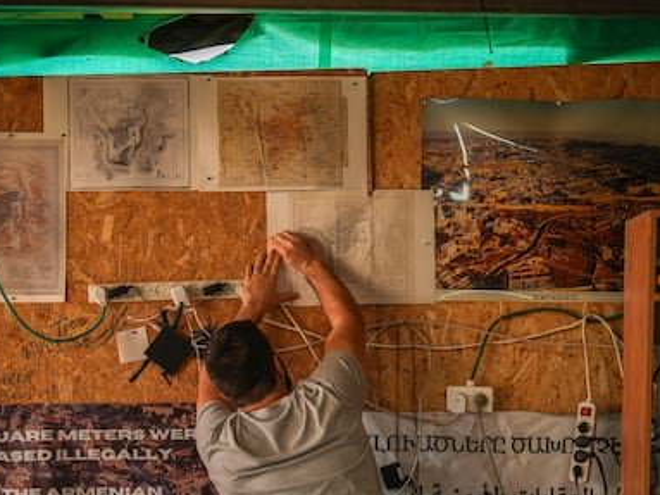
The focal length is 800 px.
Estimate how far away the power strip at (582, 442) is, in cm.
256.8
